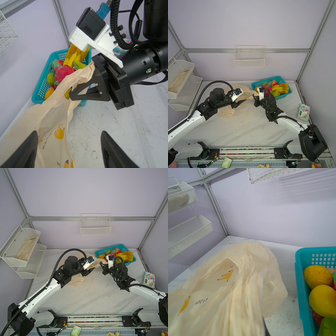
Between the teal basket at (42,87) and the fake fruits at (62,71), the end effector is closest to the fake fruits.
